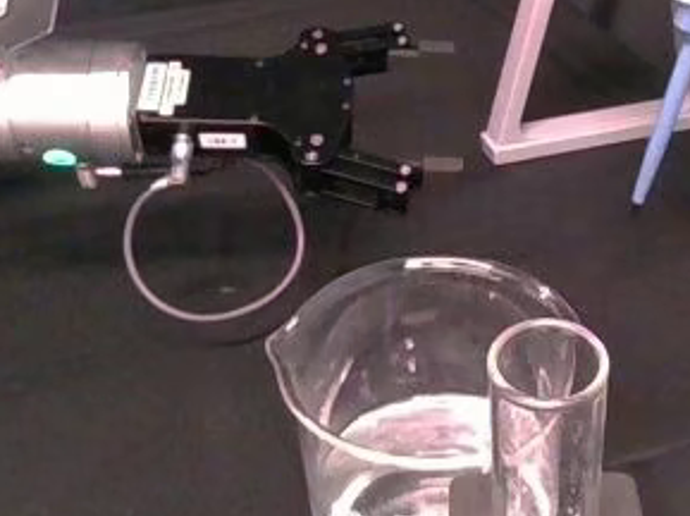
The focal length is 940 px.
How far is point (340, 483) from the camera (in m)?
0.272
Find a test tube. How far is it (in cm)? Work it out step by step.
Location: (550, 478)
Edge pixels: (495, 506), (595, 506)
Span in the image = 595 - 495 = 100 px
Physical span ≈ 1.5 cm
Distance = focal length * physical span / span in the image = 940 * 1.5 / 100 = 14.1 cm
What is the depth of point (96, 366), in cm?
45.7
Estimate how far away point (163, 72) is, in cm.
44.2
